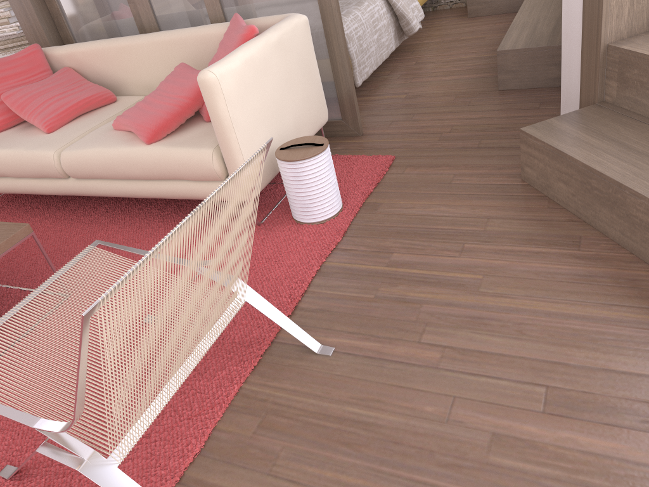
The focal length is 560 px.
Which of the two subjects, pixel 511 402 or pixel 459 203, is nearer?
pixel 511 402

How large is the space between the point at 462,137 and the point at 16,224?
2.14 m

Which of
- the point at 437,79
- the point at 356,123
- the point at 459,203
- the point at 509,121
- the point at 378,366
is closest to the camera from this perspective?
the point at 378,366

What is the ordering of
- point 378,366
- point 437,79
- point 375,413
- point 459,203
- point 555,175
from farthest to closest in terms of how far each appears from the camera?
point 437,79
point 459,203
point 555,175
point 378,366
point 375,413

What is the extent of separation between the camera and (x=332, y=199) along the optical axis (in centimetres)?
249

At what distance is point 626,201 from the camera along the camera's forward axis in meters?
1.86

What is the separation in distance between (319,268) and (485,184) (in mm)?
862

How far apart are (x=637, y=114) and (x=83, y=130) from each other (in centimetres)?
265

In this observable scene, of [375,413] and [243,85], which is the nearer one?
[375,413]

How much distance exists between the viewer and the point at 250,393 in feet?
5.75

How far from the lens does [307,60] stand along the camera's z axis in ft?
9.20

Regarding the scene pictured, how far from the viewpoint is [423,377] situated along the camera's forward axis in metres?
1.66

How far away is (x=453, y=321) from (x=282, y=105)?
4.42 feet

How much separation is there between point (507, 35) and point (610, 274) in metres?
2.13

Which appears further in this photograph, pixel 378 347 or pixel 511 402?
pixel 378 347

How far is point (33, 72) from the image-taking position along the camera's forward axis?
135 inches

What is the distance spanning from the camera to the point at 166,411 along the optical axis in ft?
5.71

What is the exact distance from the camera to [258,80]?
2431 mm

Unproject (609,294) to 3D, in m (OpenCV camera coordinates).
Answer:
(0.90, 0.16, 1.78)

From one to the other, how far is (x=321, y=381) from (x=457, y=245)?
800 mm

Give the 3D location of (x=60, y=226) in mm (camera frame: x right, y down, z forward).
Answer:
(-1437, -91, 3059)

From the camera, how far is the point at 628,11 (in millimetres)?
2225

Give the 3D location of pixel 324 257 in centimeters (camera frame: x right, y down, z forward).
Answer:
(0, 6, 227)
